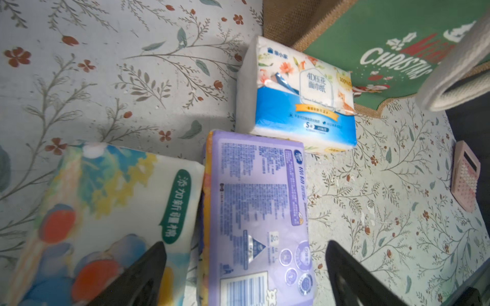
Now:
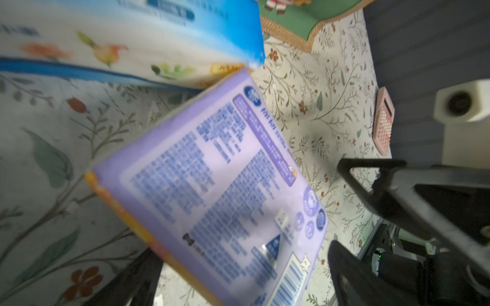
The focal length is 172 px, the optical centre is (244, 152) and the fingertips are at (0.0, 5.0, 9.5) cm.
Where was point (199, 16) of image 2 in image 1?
[330, 129]
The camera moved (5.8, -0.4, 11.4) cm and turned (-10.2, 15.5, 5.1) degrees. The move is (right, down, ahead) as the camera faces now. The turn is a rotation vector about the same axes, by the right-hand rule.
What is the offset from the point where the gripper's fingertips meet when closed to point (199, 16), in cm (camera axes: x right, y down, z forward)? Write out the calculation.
Match in image 1: (330, 129)
Lens distortion: small
Without the rotation = (330, 129) rotated by (10.2, -15.5, -5.1) degrees = (276, 95)
Parallax in y = 95 - 16 = 79 px
Pixels from centre = 95 - 152 = -57 px
Depth = (focal length * move down - pixels from centre * move ahead) / parallax = (172 * (-0.4) - (-57) * 11.4) / 79 = (-68.8 - (-649.8)) / 79 = 581 / 79 = 7.4 cm
Right of the camera ~ -1.9 cm
Down from the camera ~ -5.4 cm
From the fingertips = (right, down, depth) - fingertips = (-1.9, -5.4, 7.4) - (0.0, 5.0, 9.5) = (-1.9, -10.4, -2.1) cm
Between the fingers? no
